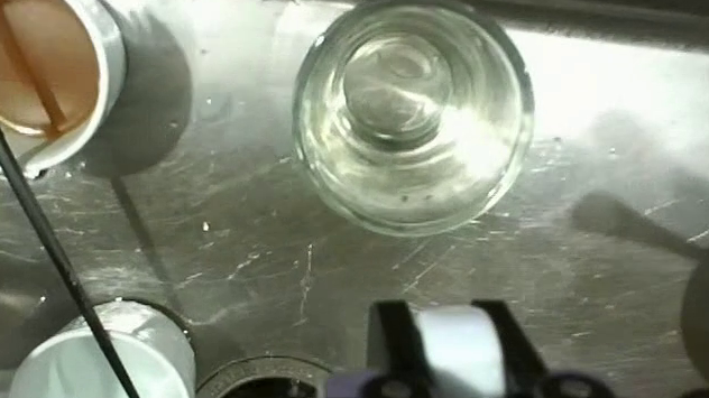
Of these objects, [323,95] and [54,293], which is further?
[54,293]

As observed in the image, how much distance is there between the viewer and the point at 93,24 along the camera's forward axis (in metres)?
0.344

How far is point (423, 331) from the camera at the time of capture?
0.496 feet

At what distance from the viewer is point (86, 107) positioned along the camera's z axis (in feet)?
1.281

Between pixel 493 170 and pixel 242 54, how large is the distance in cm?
15.4

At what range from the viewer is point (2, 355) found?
0.445 metres

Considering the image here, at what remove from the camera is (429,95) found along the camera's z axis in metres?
0.404

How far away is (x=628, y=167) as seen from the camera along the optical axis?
434 millimetres

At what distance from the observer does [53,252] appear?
35.9 centimetres

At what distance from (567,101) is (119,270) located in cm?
24.9

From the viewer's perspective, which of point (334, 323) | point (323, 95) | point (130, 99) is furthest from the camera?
point (334, 323)

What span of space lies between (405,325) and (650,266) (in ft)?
1.074

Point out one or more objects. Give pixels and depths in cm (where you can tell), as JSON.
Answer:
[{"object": "chopstick", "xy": [43, 230], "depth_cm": 35.6}, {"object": "glass", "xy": [328, 178]}]

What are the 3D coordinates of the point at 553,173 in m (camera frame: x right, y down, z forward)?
(0.101, -0.012, 0.434)

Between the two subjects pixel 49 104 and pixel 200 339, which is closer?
pixel 49 104

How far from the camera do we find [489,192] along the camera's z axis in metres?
0.317

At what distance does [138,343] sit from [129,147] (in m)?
0.108

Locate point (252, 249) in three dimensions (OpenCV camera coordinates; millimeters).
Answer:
(-55, 27, 440)
